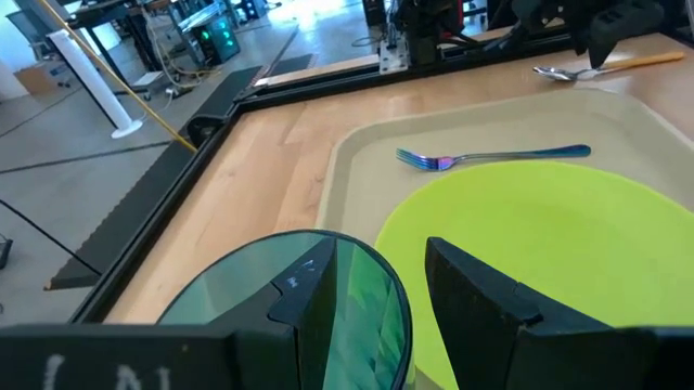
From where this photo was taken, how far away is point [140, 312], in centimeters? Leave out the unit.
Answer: 34.9
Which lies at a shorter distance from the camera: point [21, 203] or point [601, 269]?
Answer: point [601, 269]
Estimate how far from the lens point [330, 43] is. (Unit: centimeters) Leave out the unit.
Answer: 382.2
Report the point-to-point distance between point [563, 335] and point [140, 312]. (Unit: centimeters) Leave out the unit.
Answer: 39.6
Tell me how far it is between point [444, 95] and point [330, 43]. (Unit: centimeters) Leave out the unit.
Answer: 363.0
